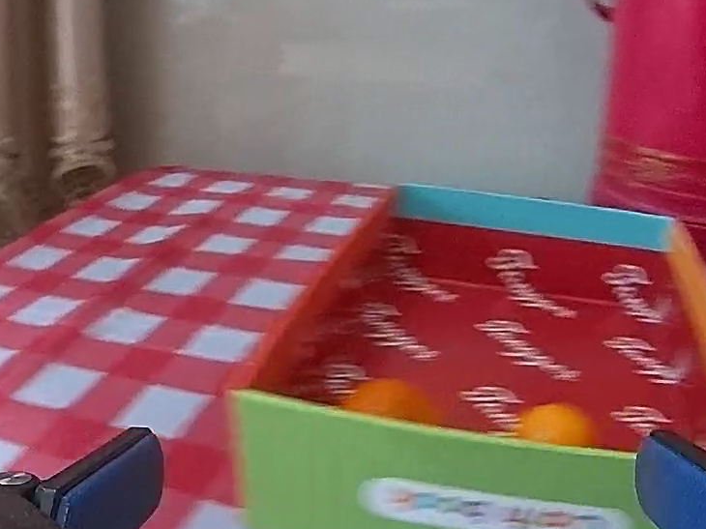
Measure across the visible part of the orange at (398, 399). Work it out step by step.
True size: about 3.0 cm
Edge pixels: (353, 392), (433, 405)
Size in the image = sqrt((433 - 353)^2 + (405 - 392)^2) = 81 px
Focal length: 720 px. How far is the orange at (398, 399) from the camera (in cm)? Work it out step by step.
Depth = focal length * true size / size in the image = 720 * 3.0 / 81 = 26.7 cm
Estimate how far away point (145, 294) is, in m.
0.399
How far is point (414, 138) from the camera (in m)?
0.651
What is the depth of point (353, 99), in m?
0.651
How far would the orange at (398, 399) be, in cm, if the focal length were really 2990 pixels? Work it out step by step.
Depth = focal length * true size / size in the image = 2990 * 3.0 / 81 = 110.7 cm
